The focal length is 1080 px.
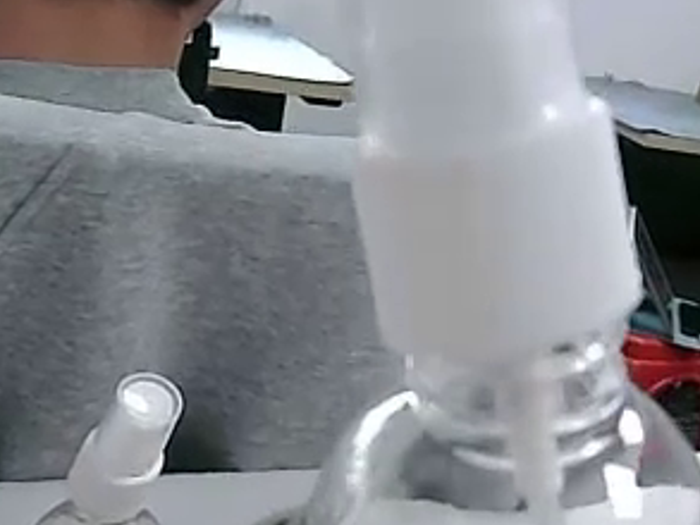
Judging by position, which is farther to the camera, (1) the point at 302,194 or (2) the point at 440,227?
(1) the point at 302,194

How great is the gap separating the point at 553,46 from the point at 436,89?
1.1 centimetres

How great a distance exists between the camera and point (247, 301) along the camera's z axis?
0.521m

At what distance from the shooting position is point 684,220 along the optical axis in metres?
2.242

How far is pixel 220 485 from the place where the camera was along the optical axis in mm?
542

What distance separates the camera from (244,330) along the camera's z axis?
20.67 inches

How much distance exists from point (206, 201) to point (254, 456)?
0.141m

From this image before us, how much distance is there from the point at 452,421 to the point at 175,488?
0.458 metres

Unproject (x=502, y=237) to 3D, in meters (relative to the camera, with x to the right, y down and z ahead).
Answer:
(0.013, -0.002, 0.094)

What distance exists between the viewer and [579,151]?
0.310 ft

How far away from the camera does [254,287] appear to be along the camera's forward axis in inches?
20.41

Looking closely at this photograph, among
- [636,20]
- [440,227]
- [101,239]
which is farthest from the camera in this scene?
[636,20]

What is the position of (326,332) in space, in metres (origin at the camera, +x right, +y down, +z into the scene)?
(-0.012, 0.035, 0.542)

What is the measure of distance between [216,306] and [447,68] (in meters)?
0.432

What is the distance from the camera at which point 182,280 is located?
50.8 centimetres

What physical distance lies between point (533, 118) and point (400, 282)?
19 mm

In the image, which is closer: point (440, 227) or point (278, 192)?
point (440, 227)

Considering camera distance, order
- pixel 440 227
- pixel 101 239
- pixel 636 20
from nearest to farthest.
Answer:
pixel 440 227 → pixel 101 239 → pixel 636 20

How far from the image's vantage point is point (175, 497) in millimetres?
525

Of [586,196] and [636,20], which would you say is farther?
[636,20]

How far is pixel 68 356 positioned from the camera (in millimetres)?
506

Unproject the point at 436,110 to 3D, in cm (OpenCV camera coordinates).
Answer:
(0.7, -1.3, 9.3)

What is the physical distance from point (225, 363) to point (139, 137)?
0.118m
